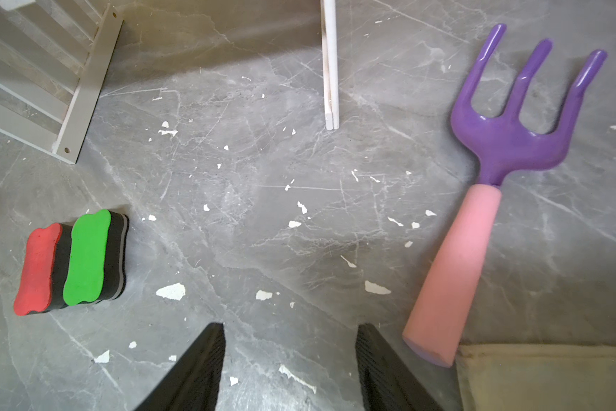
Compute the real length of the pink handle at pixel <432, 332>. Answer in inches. Approximately 4.1 in
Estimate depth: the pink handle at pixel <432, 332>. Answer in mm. Approximately 130 mm
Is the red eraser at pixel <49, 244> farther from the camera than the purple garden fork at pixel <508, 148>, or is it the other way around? The red eraser
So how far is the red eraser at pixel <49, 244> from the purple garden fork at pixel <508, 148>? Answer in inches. Approximately 14.5 in
